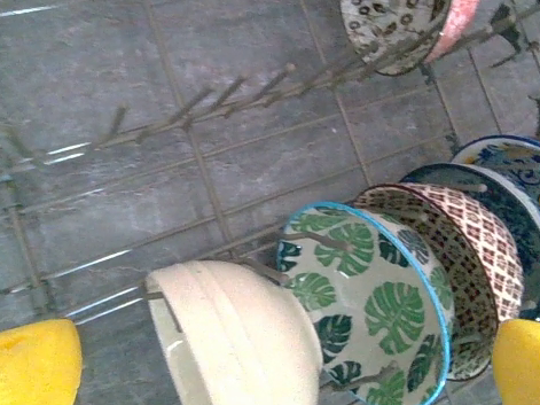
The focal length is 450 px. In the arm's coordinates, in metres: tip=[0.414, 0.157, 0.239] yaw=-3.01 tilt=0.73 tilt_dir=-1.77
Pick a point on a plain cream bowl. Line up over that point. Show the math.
Plain cream bowl: pixel (237, 336)
Going straight down, the gripper lands at: (220, 308)
Error right in the picture ≈ 0.007 m
Error up in the picture ≈ -0.010 m
Picture right, in the arm's axes = (cos(yaw), sin(yaw)) = (cos(-3.01), sin(-3.01)) = (-0.991, -0.131)
Picture up, in the arm's axes = (-sin(yaw), cos(yaw)) = (0.131, -0.991)
Move = error right × picture right + error up × picture up = 0.007 × (-0.991, -0.131) + (-0.010) × (0.131, -0.991) = (-0.008, 0.009) m
Goal = tip + move = (0.414, 0.157) + (-0.008, 0.009) = (0.406, 0.166) m
Distance to move = √((-0.008)² + 0.009²) = 0.012 m
Already lined up (within 0.02 m)? 0.012 < 0.02, so yes
